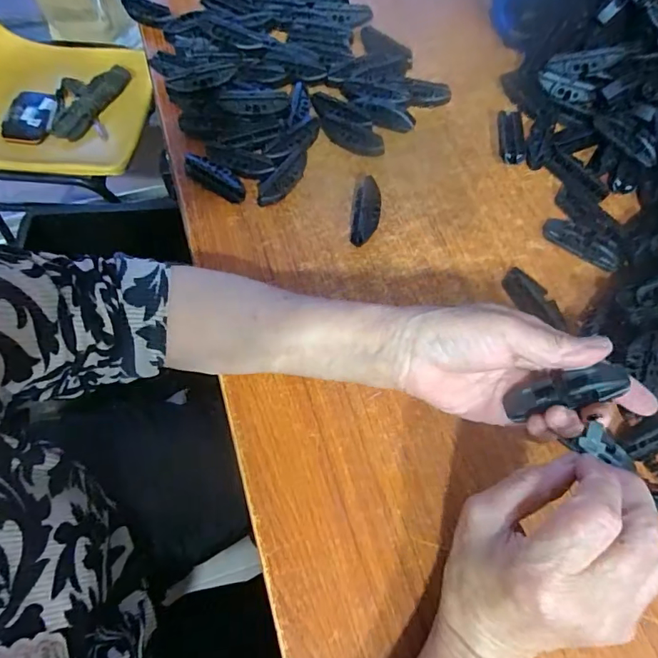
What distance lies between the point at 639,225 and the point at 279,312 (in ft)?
1.142

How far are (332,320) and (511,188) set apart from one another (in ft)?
0.876

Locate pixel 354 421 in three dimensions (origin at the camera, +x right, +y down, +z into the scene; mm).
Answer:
(19, 71, 361)

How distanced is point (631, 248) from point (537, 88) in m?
0.207

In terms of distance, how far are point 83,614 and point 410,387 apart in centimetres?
24.0

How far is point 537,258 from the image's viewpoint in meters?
0.433

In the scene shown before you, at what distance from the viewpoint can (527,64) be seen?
527mm

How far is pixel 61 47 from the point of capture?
98.1 cm

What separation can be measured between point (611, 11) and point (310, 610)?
61.5 centimetres

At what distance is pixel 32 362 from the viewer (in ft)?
0.903

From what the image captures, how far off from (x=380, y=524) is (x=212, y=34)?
1.679 ft

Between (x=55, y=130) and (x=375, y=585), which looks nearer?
(x=375, y=585)

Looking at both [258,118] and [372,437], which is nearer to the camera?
[372,437]

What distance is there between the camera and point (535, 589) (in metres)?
0.213

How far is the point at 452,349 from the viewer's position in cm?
29.3

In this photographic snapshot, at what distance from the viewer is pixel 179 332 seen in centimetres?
33.9

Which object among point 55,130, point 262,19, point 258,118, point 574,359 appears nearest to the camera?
point 574,359

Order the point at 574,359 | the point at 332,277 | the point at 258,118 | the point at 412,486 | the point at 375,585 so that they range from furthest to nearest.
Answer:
the point at 258,118 → the point at 332,277 → the point at 412,486 → the point at 375,585 → the point at 574,359

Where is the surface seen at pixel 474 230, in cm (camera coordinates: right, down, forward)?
(13.7, -9.2, 44.3)

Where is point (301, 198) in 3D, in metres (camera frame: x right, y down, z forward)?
(-0.026, -0.125, 0.452)

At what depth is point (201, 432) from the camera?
48.1cm

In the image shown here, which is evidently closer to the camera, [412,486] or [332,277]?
[412,486]

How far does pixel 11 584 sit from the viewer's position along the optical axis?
0.790 feet
